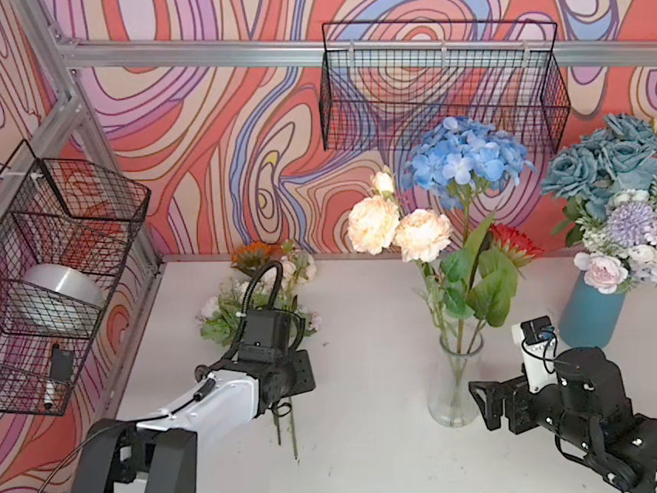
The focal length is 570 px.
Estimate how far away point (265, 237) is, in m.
1.243
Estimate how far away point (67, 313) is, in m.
0.732
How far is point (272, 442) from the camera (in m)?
0.958
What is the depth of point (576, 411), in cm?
64.3
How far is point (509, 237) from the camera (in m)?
0.779
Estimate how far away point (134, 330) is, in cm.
116.7
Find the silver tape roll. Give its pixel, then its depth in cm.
(66, 297), 70.6 cm
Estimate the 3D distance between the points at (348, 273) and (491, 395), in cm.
56.4
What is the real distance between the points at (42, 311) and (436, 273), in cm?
51.6
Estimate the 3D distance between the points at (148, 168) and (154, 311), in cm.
28.2
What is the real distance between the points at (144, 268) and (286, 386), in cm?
61.1
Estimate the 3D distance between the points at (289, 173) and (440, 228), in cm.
51.3
